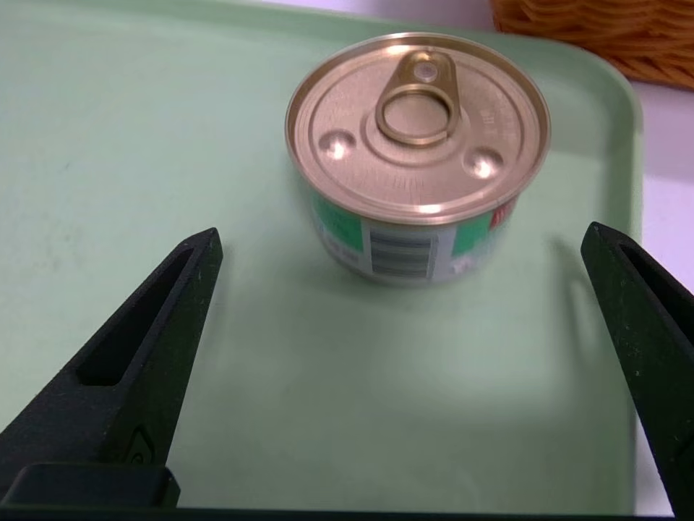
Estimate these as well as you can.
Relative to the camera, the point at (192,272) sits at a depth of 111 millimetres.
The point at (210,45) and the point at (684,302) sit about 207 millimetres from each other.
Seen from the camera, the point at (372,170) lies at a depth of 115 millimetres.
